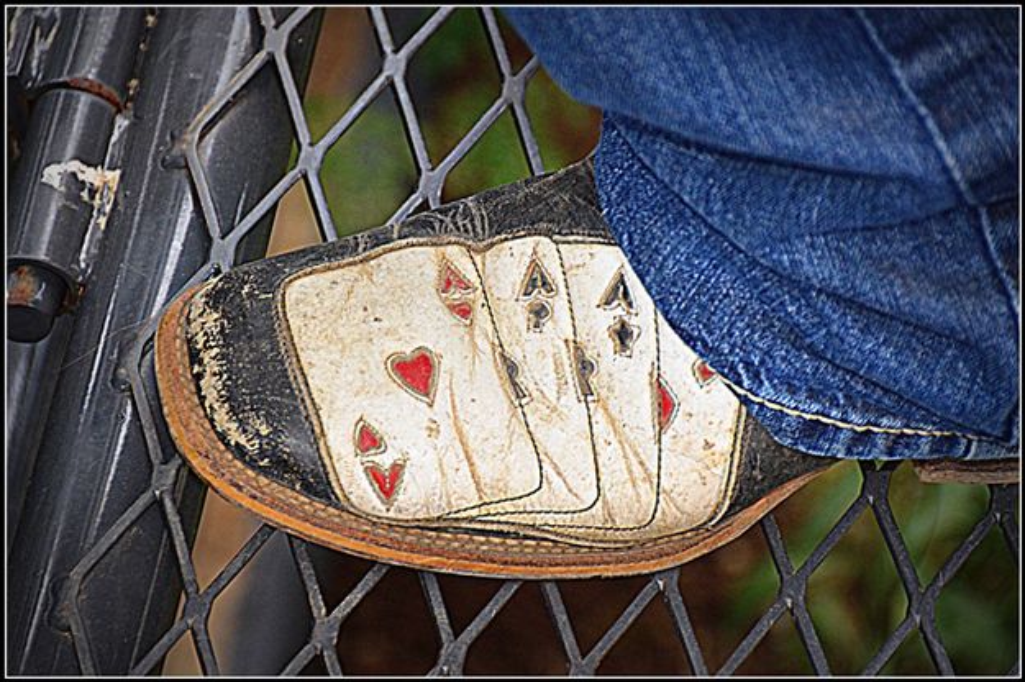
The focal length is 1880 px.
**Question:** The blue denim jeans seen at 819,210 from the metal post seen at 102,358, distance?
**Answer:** 23.6 centimeters

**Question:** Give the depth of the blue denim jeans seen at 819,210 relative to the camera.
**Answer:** 49.0 centimeters

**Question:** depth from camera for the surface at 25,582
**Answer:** 58.1 centimeters

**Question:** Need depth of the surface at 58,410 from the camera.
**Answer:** 59.1 centimeters

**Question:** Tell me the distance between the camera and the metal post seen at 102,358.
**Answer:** 59.2 centimeters

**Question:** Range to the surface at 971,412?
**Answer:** 51.4 centimeters

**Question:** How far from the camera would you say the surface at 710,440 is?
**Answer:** 56.4 centimeters

